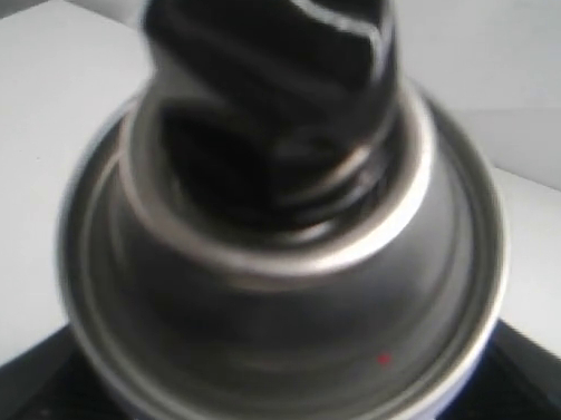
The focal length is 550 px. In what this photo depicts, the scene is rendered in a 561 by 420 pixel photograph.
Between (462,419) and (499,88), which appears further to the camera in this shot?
(499,88)

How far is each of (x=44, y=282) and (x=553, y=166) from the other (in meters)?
0.450

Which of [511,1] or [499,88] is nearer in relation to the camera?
[511,1]

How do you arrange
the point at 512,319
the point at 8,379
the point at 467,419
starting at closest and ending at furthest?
1. the point at 8,379
2. the point at 467,419
3. the point at 512,319

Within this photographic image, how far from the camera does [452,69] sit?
495mm

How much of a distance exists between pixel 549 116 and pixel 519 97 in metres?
0.029

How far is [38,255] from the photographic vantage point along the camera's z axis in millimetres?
478

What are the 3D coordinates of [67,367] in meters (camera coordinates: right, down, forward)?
(-0.033, 0.025, 0.087)

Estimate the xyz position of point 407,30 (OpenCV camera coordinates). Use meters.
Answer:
(0.116, -0.163, 0.500)

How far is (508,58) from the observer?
45.5cm

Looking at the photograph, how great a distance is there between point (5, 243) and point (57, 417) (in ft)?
1.500

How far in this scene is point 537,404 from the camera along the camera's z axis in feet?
0.264

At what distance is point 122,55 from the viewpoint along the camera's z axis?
753mm

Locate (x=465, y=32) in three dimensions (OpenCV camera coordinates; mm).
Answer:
(156, -150, 465)

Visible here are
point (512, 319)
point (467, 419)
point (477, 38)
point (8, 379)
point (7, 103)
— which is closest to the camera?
point (8, 379)

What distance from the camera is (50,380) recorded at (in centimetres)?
8.3

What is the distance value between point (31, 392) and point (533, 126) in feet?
1.594

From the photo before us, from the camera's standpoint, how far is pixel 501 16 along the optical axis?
436mm

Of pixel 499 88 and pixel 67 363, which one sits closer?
pixel 67 363

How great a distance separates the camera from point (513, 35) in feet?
1.443

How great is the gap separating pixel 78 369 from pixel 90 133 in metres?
0.567

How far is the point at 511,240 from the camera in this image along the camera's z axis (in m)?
0.467
